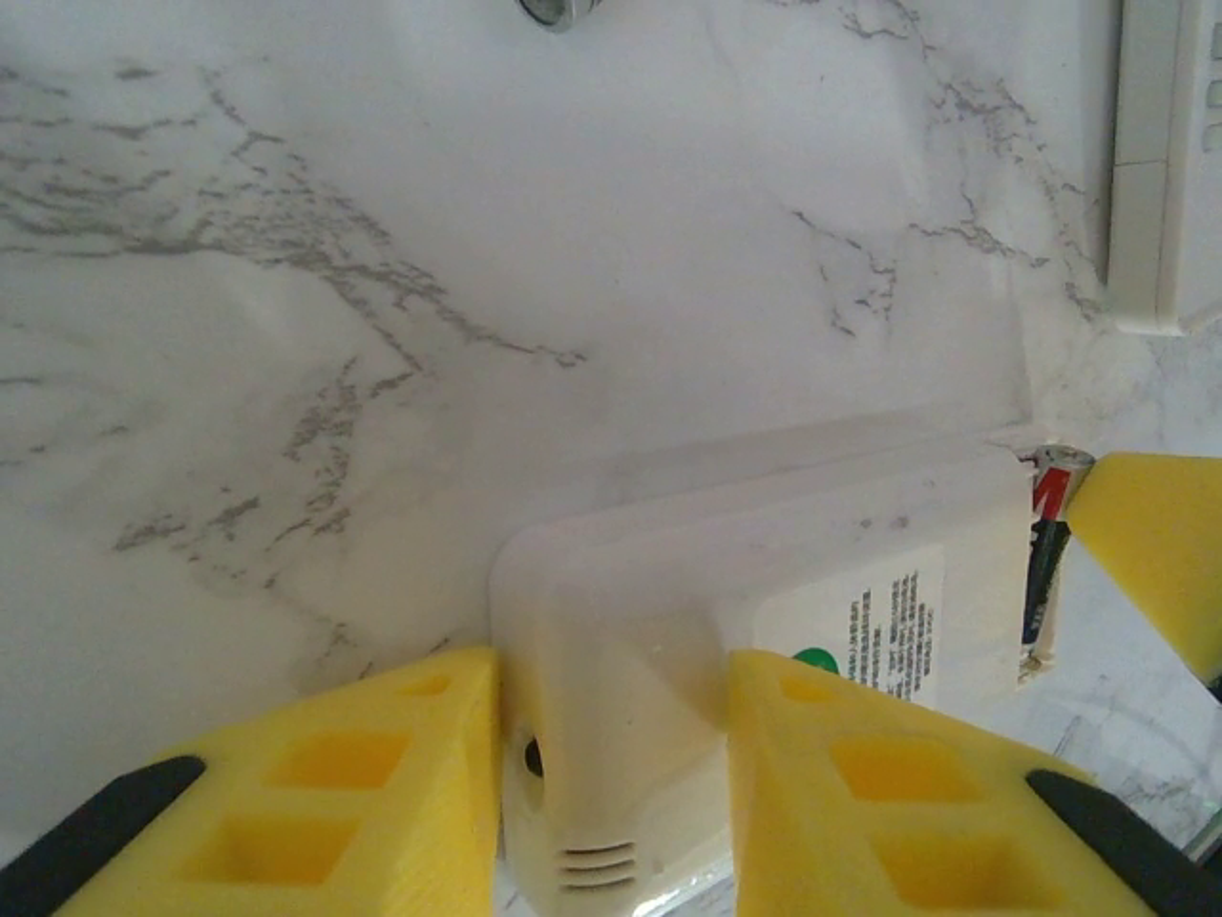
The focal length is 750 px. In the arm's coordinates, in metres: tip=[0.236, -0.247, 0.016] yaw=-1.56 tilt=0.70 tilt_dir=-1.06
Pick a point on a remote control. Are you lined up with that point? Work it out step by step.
Remote control: at (764, 554)
Going straight down, the gripper lands at: (616, 688)
Error right in the image: about 0.016 m
Error up in the image: about 0.017 m
Image right, in the arm's axes = (cos(yaw), sin(yaw)) = (cos(-1.56), sin(-1.56)) = (0.011, -1.000)
Image up, in the arm's axes = (-sin(yaw), cos(yaw)) = (1.000, 0.011)
Move = error right * image right + error up * image up = 0.016 * (0.011, -1.000) + 0.017 * (1.000, 0.011) = (0.017, -0.016) m
New position = tip + move = (0.236, -0.247) + (0.017, -0.016) = (0.253, -0.263) m
Distance to move = sqrt(0.017^2 + (-0.016)^2) = 0.023 m
Lined up (within 0.02 m)? 0.023 >= 0.02, so no
